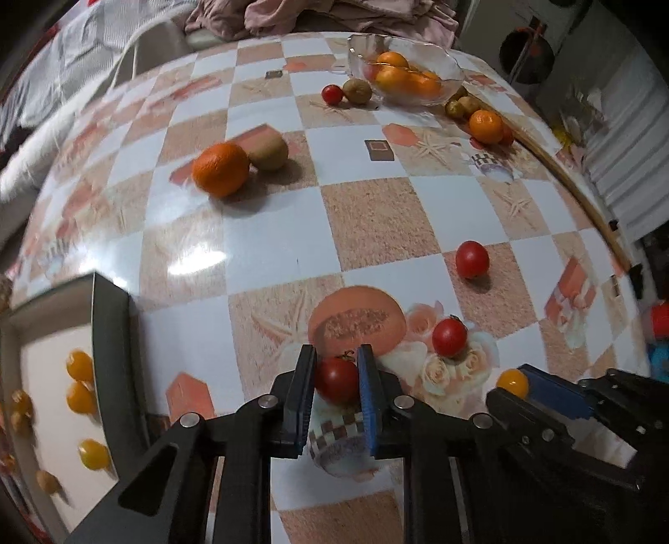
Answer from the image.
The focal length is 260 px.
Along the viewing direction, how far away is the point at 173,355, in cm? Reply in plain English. Seen from the camera, the point at 173,355 lies at a depth of 12.3 cm.
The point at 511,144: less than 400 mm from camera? yes
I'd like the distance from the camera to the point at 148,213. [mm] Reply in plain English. The point at 148,213 is at a depth of 150 mm.
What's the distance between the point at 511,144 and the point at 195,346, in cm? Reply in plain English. The Euclidean distance from the point at 511,144 to the point at 195,346 measures 34.8 cm.
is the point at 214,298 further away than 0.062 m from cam yes
